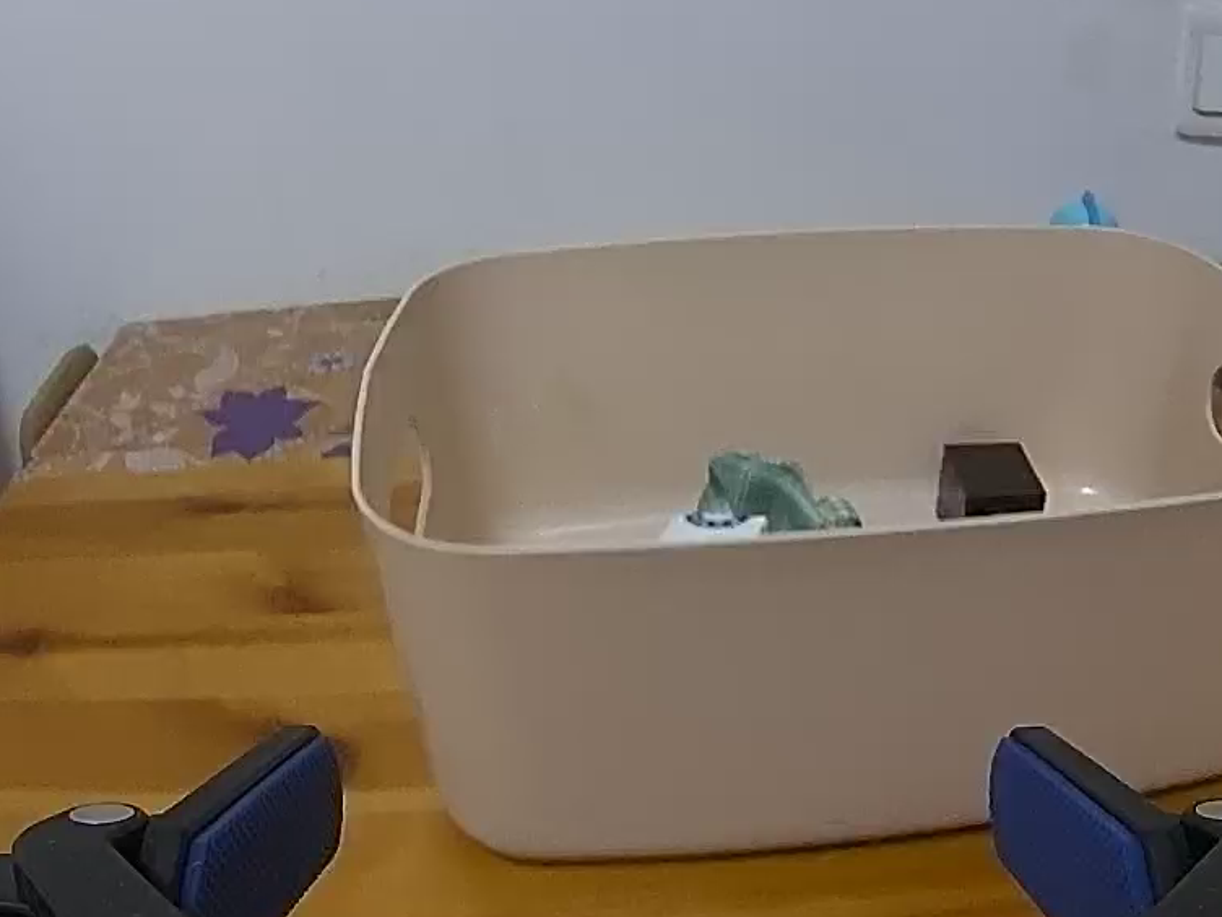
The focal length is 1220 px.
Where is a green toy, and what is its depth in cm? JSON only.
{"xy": [772, 498], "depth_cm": 41.2}
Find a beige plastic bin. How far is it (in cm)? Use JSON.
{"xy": [837, 693], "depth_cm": 29.4}
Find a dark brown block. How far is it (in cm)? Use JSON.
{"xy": [987, 477], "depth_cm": 45.5}
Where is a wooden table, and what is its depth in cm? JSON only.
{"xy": [155, 628], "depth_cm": 44.1}
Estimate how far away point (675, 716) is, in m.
0.296
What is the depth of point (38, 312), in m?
0.709
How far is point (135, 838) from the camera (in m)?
0.101
